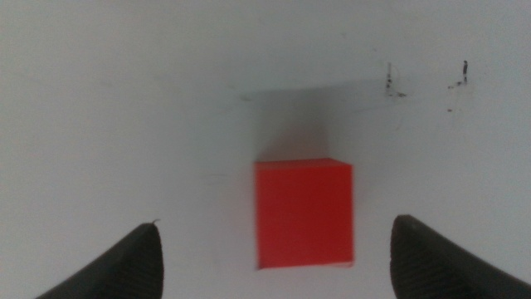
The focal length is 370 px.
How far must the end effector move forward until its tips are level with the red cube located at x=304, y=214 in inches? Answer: 2.1
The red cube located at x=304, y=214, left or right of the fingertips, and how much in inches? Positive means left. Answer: -0.5
